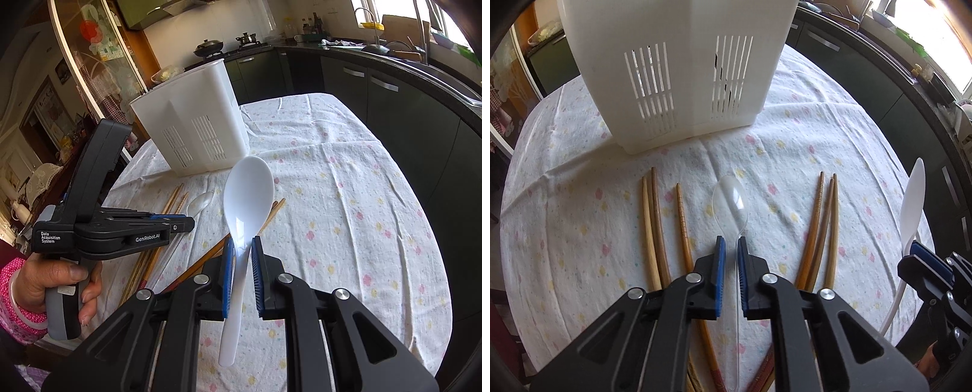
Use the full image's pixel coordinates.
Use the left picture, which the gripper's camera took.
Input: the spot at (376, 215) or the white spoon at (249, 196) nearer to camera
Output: white spoon at (249, 196)
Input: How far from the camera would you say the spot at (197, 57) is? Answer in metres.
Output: 1.693
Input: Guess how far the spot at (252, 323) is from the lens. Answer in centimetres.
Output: 13.7
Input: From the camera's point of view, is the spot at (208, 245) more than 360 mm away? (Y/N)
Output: N
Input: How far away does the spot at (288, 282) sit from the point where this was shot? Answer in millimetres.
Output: 71
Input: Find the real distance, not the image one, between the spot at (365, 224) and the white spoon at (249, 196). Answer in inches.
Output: 5.2
